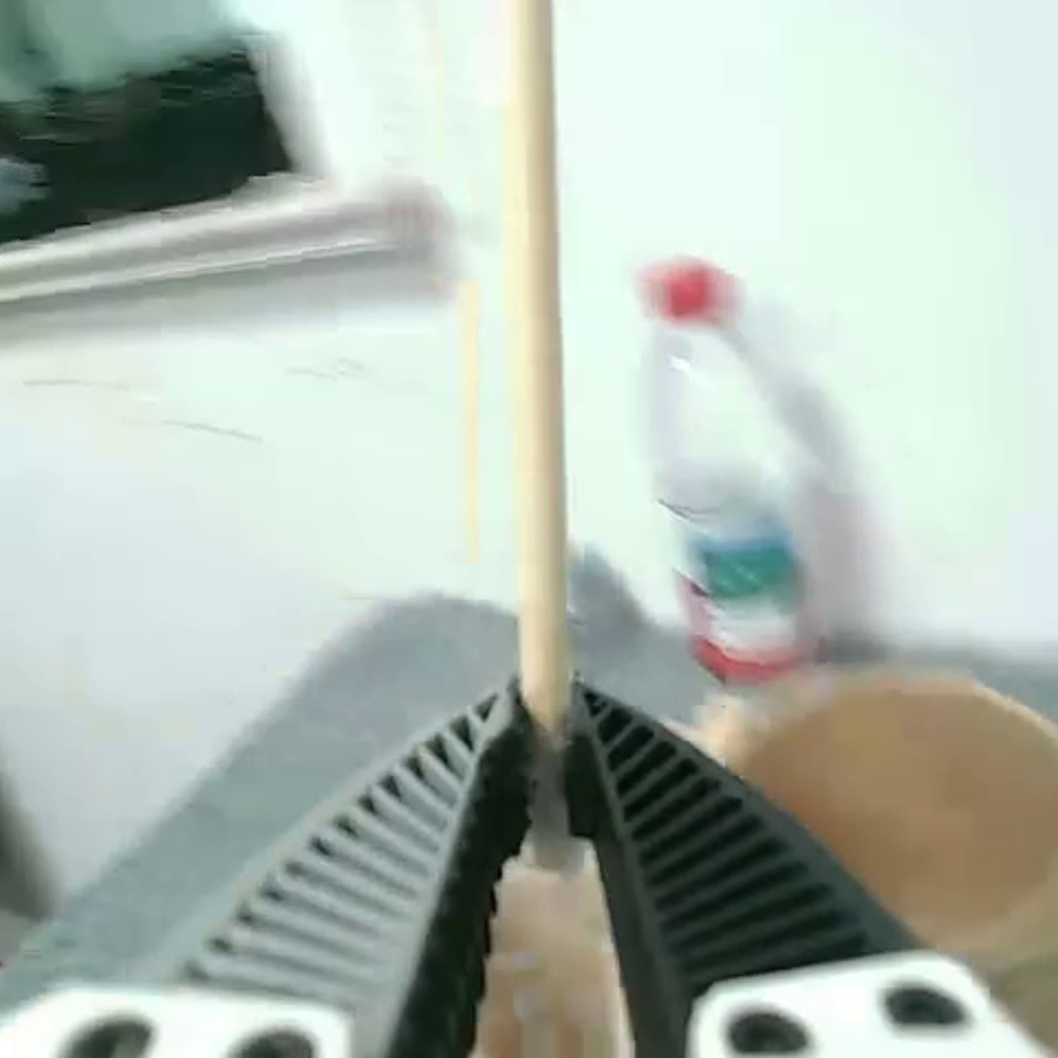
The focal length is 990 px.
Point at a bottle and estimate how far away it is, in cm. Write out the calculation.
Pixel: (724, 446)
Endpoints: (711, 265), (744, 685)
Size in pixels = √((744 - 711)² + (685 - 265)²) = 421 px
Physical size ≈ 19.9 cm
Distance = focal length × physical size / size in pixels = 990 × 19.9 / 421 = 46.8 cm
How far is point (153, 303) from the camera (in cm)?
62.8
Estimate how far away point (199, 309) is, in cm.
61.8
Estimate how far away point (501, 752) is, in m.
0.113
